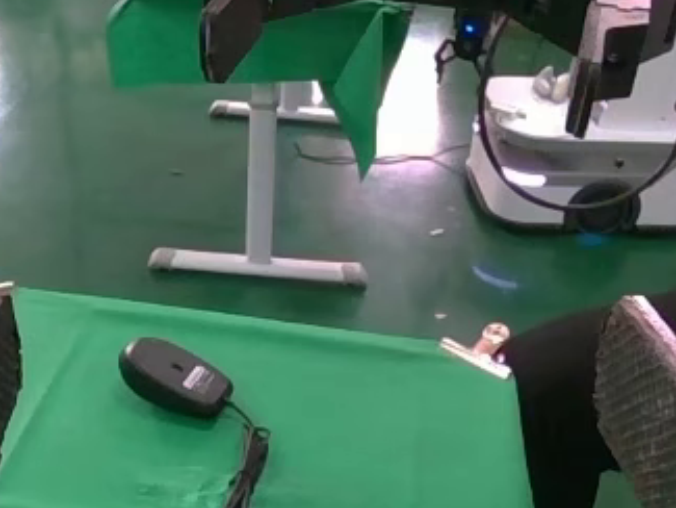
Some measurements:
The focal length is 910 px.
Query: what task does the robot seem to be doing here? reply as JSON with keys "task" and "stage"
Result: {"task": "handling an item on the cloth-covered table", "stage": "nothing grasped yet"}
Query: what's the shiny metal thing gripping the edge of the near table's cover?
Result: It's a metal bulldog-style clip.
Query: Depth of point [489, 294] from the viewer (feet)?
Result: 7.7 ft
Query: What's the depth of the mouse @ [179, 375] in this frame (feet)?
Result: 2.6 ft
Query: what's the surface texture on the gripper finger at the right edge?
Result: rough, grid-like ridges
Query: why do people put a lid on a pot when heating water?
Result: The lid keeps heat and steam in, so the water boils sooner.
